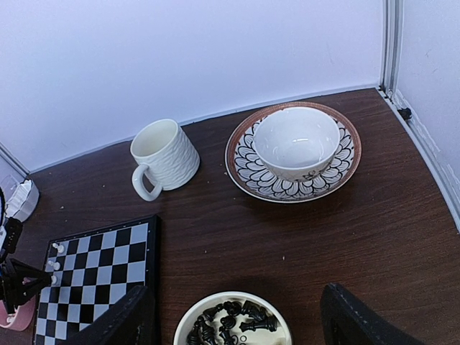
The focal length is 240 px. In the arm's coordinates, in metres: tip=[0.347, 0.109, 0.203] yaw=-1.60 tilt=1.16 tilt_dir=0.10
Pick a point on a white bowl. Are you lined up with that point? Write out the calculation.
White bowl: at (297, 138)
Where the gripper would land if lowered vertically: (282, 327)
Offset right in the picture ~ 0.054 m
Offset up in the picture ~ 0.252 m
Picture right, in the arm's axes = (cos(yaw), sin(yaw)) = (cos(-1.60), sin(-1.60)) = (-0.029, -1.000)
Picture up, in the arm's axes = (-sin(yaw), cos(yaw)) = (1.000, -0.029)
Move = offset right * picture right + offset up * picture up = 0.054 * (-0.029, -1.000) + 0.252 * (1.000, -0.029) = (0.250, -0.061) m
Target = tip + move = (0.347, 0.109) + (0.250, -0.061) = (0.597, 0.048) m
Length of the move = sqrt(0.250**2 + (-0.061)**2) = 0.257 m
Lined up (within 0.02 m)? 0.257 >= 0.02, so no
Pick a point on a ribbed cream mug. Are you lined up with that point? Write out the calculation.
Ribbed cream mug: at (167, 157)
Where the gripper would land if lowered vertically: (282, 327)
Offset right in the picture ~ -0.145 m
Offset up in the picture ~ 0.241 m
Picture right, in the arm's axes = (cos(yaw), sin(yaw)) = (cos(-1.60), sin(-1.60)) = (-0.029, -1.000)
Picture up, in the arm's axes = (-sin(yaw), cos(yaw)) = (1.000, -0.029)
Move = offset right * picture right + offset up * picture up = -0.145 * (-0.029, -1.000) + 0.241 * (1.000, -0.029) = (0.245, 0.138) m
Target = tip + move = (0.347, 0.109) + (0.245, 0.138) = (0.592, 0.247) m
Length of the move = sqrt(0.245**2 + 0.138**2) = 0.281 m
Lined up (within 0.02 m)? 0.281 >= 0.02, so no
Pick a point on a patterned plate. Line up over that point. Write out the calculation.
Patterned plate: at (248, 172)
Where the gripper would land if lowered vertically: (282, 327)
Offset right in the picture ~ -0.031 m
Offset up in the picture ~ 0.224 m
Picture right, in the arm's axes = (cos(yaw), sin(yaw)) = (cos(-1.60), sin(-1.60)) = (-0.029, -1.000)
Picture up, in the arm's axes = (-sin(yaw), cos(yaw)) = (1.000, -0.029)
Move = offset right * picture right + offset up * picture up = -0.031 * (-0.029, -1.000) + 0.224 * (1.000, -0.029) = (0.225, 0.025) m
Target = tip + move = (0.347, 0.109) + (0.225, 0.025) = (0.572, 0.134) m
Length of the move = sqrt(0.225**2 + 0.025**2) = 0.226 m
Lined up before the move (within 0.02 m)? 0.226 >= 0.02, so no
